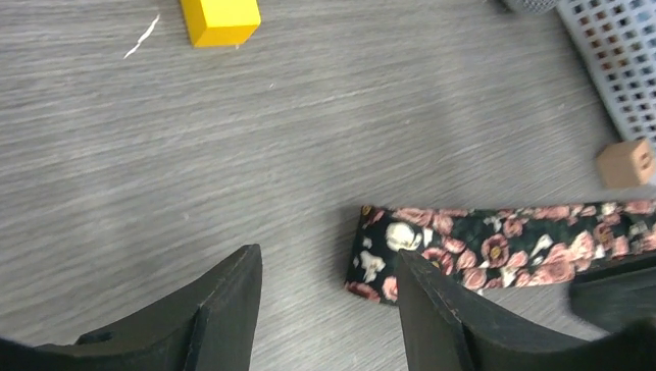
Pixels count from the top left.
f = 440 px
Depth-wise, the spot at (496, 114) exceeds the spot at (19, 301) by 14.7 cm.
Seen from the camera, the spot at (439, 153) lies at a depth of 27.5 cm.
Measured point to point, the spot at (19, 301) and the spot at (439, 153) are 22.5 cm apart.
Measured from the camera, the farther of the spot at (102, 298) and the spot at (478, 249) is the spot at (478, 249).
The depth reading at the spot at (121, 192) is 18.2 cm.
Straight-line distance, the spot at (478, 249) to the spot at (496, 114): 10.0 cm.
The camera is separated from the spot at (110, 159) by 18.2 cm.
